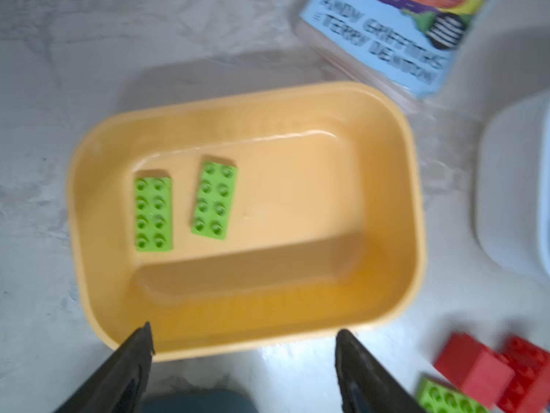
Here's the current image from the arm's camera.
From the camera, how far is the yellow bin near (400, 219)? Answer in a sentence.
The yellow bin near (400, 219) lies at roughly 7.9 inches from the camera.
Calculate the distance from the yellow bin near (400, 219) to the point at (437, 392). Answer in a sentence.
A string stretched from the yellow bin near (400, 219) to the point at (437, 392) would measure 7.1 inches.
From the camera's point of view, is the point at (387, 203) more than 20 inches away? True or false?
False
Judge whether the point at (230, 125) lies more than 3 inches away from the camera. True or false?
True
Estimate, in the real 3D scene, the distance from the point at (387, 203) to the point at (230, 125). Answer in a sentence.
The estimated distance from the point at (230, 125) to the point at (387, 203) is 5.6 inches.
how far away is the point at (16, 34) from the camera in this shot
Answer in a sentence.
The point at (16, 34) appears at a camera distance of 8.1 inches.
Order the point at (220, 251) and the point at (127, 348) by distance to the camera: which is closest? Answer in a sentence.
Looking at the point at (220, 251) and the point at (127, 348), what sits nearer the lens is the point at (127, 348).
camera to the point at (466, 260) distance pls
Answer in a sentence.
The z-distance from the camera to the point at (466, 260) is 10.4 inches.
